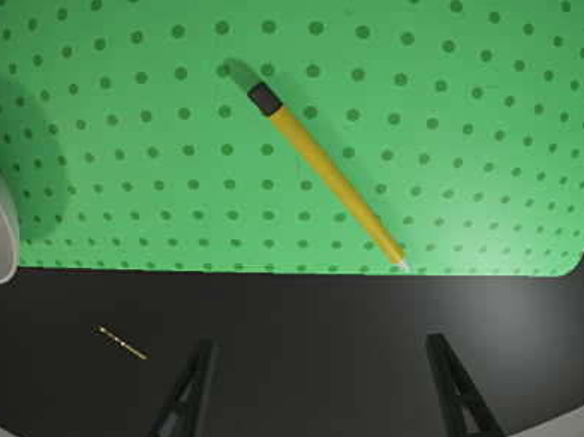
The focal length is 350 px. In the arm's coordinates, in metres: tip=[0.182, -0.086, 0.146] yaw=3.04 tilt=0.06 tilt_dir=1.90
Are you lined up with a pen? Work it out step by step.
Pen: pixel (325, 169)
Spot straight below the gripper: (312, 194)
Offset right in the picture ≈ 0.007 m
Offset up in the picture ≈ 0.020 m
Picture right, in the arm's axes = (cos(yaw), sin(yaw)) = (cos(3.04), sin(3.04)) = (-0.995, 0.101)
Picture up, in the arm's axes = (-sin(yaw), cos(yaw)) = (-0.101, -0.995)
Move = offset right · picture right + offset up · picture up = 0.007 · (-0.995, 0.101) + 0.020 · (-0.101, -0.995) = (-0.009, -0.019) m
Goal = tip + move = (0.182, -0.086) + (-0.009, -0.019) = (0.173, -0.105) m
Distance to move = √((-0.009)² + (-0.019)²) = 0.021 m
Lined up (within 0.02 m)? 0.021 ≥ 0.02, so no
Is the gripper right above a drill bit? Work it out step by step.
Drill bit: pixel (123, 343)
Spot straight below the gripper: (312, 194)
Offset right in the picture ≈ -0.175 m
Offset up in the picture ≈ -0.137 m
Picture right, in the arm's axes = (cos(yaw), sin(yaw)) = (cos(3.04), sin(3.04)) = (-0.995, 0.101)
Picture up, in the arm's axes = (-sin(yaw), cos(yaw)) = (-0.101, -0.995)
Move = offset right · picture right + offset up · picture up = -0.175 · (-0.995, 0.101) + (-0.137) · (-0.101, -0.995) = (0.188, 0.119) m
Goal = tip + move = (0.182, -0.086) + (0.188, 0.119) = (0.370, 0.033) m
Distance to move = √(0.188² + 0.119²) = 0.222 m
Lined up (within 0.02 m)? 0.222 ≥ 0.02, so no
